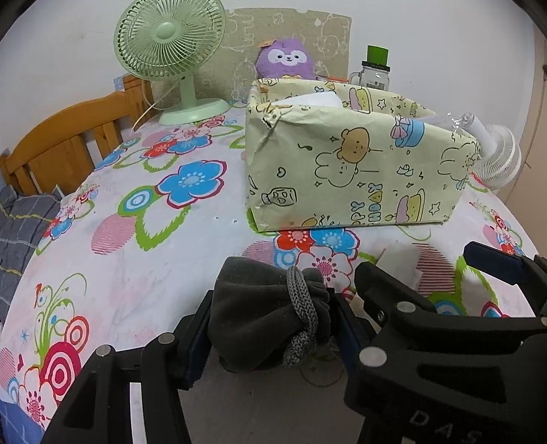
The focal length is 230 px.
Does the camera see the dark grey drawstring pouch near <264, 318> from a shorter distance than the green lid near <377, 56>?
Yes
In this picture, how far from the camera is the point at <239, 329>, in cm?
Approx. 8.1 centimetres
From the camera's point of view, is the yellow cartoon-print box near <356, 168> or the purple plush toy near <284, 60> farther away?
The purple plush toy
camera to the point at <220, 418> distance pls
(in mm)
Approx. 81 millimetres
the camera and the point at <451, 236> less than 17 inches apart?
Yes
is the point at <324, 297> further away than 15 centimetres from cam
No
